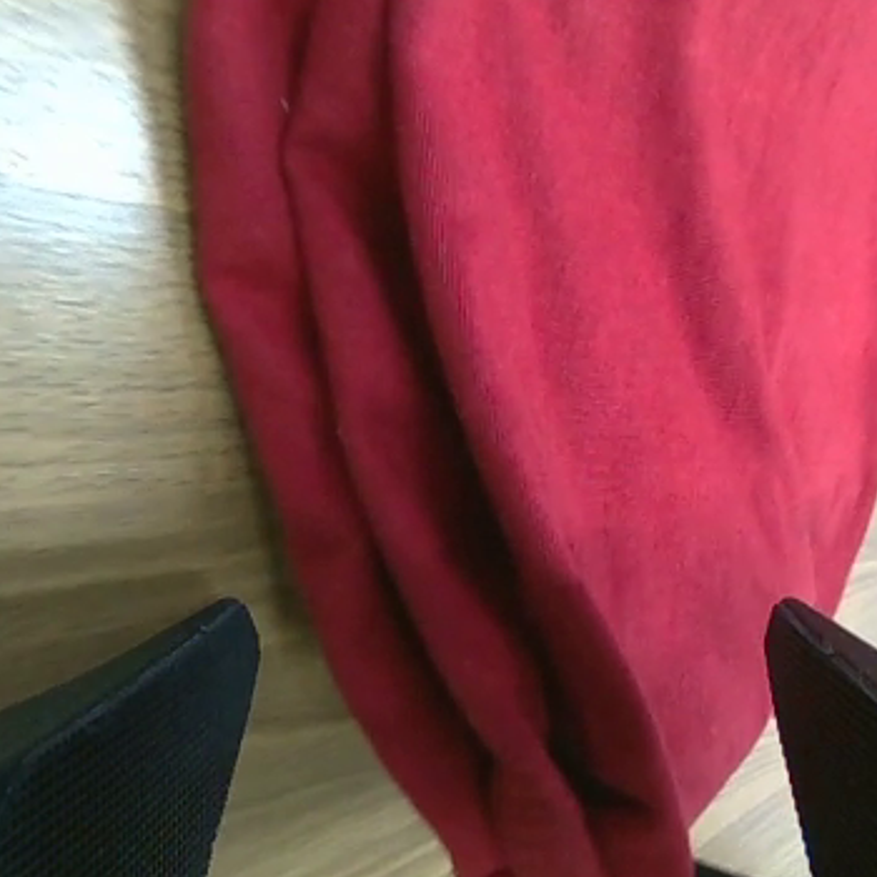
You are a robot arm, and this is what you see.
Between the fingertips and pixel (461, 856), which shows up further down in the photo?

Pixel (461, 856).

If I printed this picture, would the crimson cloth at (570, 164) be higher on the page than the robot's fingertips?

Yes.

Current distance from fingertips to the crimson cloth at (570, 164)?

About 79 millimetres.

